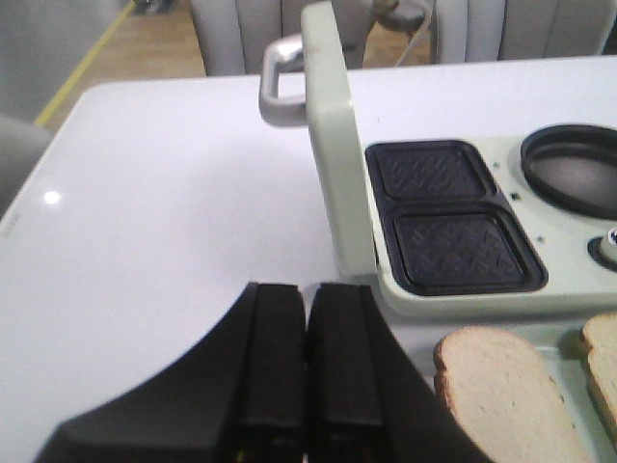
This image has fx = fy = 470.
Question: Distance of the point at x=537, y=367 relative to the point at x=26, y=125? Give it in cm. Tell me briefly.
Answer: Around 75.3 cm.

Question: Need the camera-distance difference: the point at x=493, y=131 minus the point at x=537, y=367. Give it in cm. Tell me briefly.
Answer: Roughly 33.0 cm farther from the camera.

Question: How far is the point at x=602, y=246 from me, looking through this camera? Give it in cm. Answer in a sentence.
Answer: I'd say 43.7 cm.

